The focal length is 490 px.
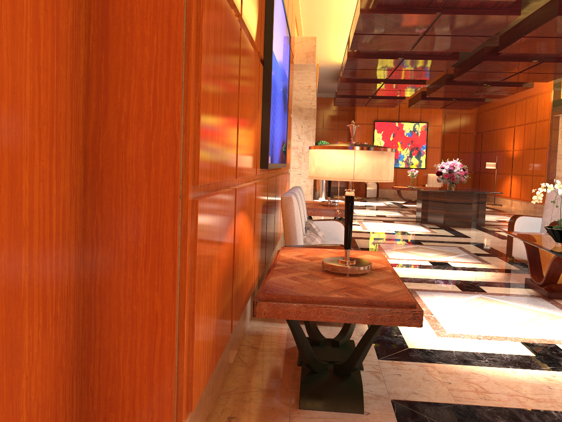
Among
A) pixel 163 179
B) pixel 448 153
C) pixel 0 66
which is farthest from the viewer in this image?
pixel 448 153

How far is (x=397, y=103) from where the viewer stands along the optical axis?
16.1 meters

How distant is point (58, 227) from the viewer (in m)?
1.48

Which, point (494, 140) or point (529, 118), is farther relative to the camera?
point (494, 140)

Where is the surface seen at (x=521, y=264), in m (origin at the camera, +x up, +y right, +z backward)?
(-0.93, 3.05, -6.17)

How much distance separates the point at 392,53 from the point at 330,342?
764 centimetres

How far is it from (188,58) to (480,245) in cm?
699

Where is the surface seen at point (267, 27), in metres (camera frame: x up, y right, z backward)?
(1.14, -0.10, -3.37)

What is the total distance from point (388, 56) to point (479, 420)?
8.25m

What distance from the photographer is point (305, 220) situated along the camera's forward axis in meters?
4.63

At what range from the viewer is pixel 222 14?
193 cm

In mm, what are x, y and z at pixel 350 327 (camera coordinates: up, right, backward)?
(-829, 426, -2964)

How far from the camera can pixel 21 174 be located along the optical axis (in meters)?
1.28

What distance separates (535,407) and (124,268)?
84.3 inches

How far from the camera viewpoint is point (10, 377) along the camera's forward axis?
1267 mm

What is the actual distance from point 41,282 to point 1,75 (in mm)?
583

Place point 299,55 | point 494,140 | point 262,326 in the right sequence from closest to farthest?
point 262,326, point 299,55, point 494,140

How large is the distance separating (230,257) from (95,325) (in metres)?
0.82

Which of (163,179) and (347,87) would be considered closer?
(163,179)

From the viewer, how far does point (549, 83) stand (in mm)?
13911

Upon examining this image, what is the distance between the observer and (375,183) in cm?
1773

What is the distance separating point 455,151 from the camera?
20.2m
